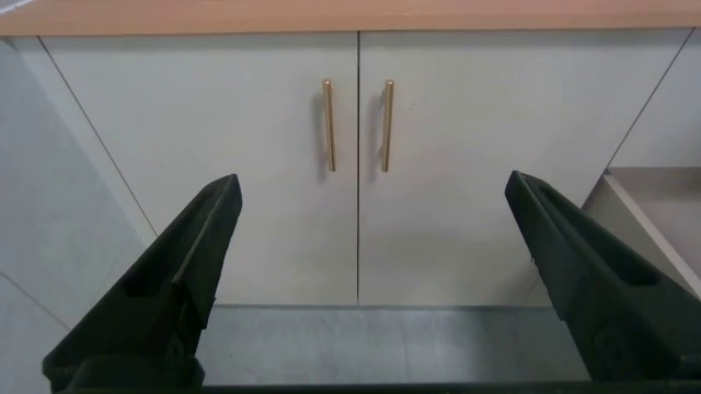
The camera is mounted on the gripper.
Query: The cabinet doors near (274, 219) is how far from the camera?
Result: 636 mm
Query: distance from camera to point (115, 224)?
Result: 596 mm
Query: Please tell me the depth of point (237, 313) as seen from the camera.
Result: 947 mm
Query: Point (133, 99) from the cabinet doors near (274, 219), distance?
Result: 281 mm
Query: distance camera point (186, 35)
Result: 413 mm
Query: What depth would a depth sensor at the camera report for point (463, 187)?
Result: 591 mm
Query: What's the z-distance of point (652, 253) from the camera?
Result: 493 mm
